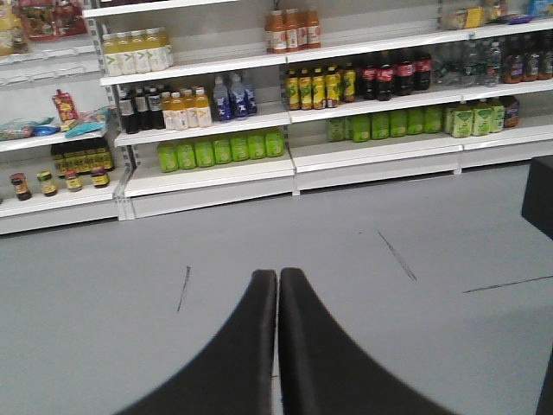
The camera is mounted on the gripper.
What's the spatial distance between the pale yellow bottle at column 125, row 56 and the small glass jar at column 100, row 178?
66.8 centimeters

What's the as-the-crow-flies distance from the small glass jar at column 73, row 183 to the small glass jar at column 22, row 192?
25.0 centimeters

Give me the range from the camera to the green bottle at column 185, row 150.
235.4 centimeters

